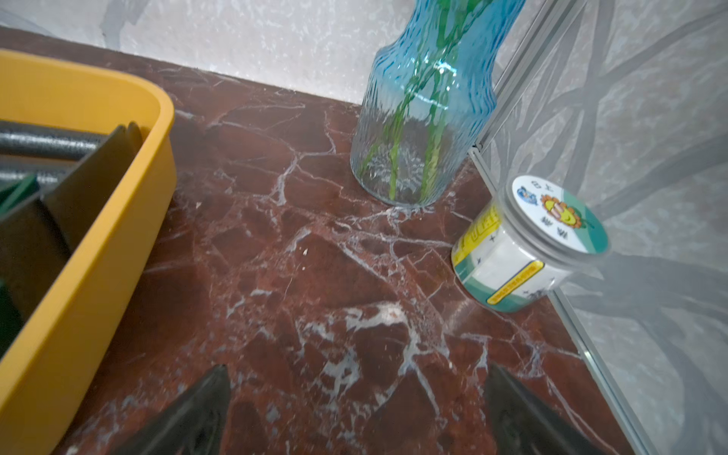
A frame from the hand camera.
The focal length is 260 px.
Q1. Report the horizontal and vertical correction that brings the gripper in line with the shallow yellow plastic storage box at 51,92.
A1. Left: 232 millimeters, then up: 88 millimeters

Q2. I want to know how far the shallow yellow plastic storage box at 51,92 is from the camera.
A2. 193 millimeters

